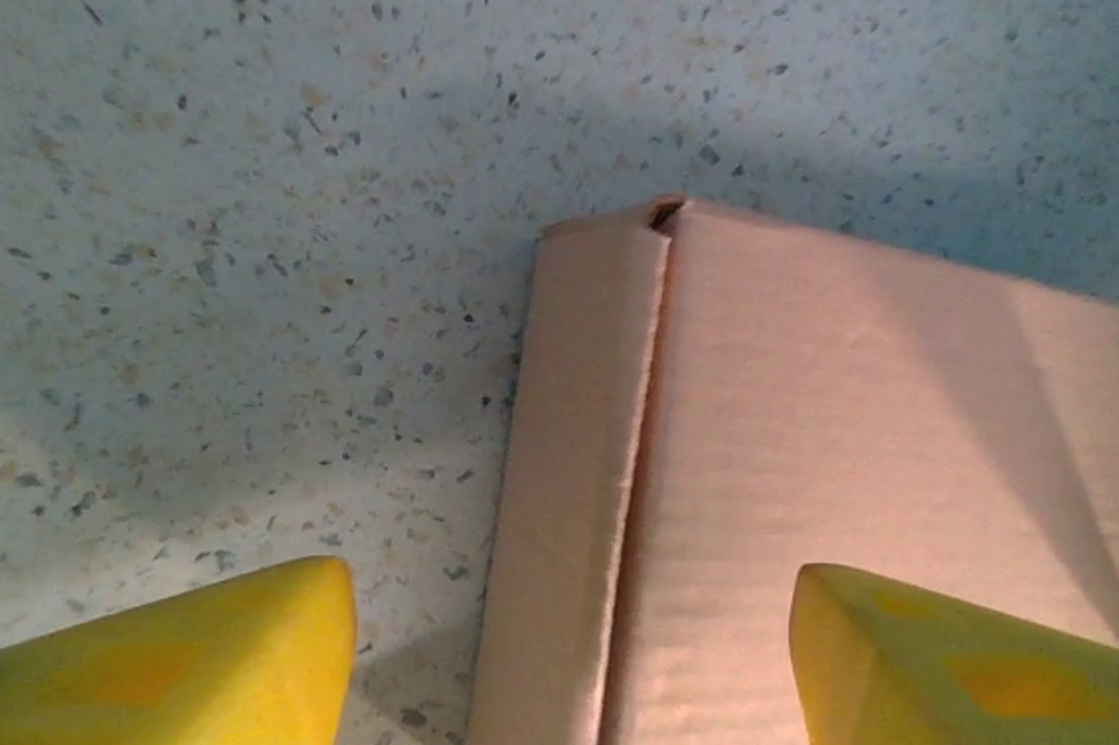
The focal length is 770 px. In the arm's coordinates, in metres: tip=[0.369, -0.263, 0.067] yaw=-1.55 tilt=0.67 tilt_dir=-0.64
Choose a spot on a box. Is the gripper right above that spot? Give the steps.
Box: pixel (756, 396)
Spot straight below the gripper: (449, 518)
Error right in the image ≈ 0.035 m
Error up in the image ≈ 0.024 m
Image right, in the arm's axes = (cos(yaw), sin(yaw)) = (cos(-1.55), sin(-1.55)) = (0.021, -1.000)
Image up, in the arm's axes = (-sin(yaw), cos(yaw)) = (1.000, 0.021)
Move = error right · image right + error up · image up = 0.035 · (0.021, -1.000) + 0.024 · (1.000, 0.021) = (0.025, -0.034) m
Goal = tip + move = (0.369, -0.263) + (0.025, -0.034) = (0.394, -0.297) m
Length of the move = √(0.025² + (-0.034)²) = 0.042 m
Lined up (within 0.02 m)? 0.042 ≥ 0.02, so no
